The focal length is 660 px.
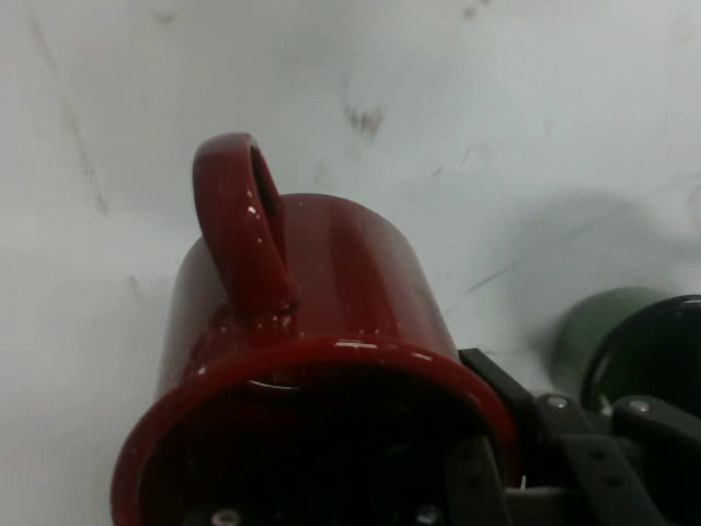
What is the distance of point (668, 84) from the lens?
0.330 metres

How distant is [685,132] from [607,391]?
5.78 inches

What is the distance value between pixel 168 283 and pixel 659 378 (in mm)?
239

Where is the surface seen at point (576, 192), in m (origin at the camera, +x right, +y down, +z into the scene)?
(0.114, -0.035, 0.337)

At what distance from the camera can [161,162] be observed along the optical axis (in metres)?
0.345

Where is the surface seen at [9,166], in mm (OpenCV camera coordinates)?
(-178, -50, 349)

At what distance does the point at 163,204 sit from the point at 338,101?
0.348 feet

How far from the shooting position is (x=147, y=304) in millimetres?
354

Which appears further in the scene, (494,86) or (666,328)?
(494,86)

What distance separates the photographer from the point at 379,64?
1.104 ft

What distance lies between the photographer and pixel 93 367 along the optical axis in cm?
35.9

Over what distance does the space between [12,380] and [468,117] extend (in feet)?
0.917

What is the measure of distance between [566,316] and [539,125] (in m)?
0.098

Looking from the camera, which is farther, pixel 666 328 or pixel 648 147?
pixel 648 147

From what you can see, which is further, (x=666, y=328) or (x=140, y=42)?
(x=140, y=42)

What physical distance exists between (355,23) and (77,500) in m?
0.296

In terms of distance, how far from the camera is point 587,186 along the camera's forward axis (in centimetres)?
33.7

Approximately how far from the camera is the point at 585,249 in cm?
34.0

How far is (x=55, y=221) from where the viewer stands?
0.351 m

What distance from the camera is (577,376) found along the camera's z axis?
0.927ft

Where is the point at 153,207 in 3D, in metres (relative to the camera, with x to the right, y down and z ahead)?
(-0.103, -0.029, 0.348)
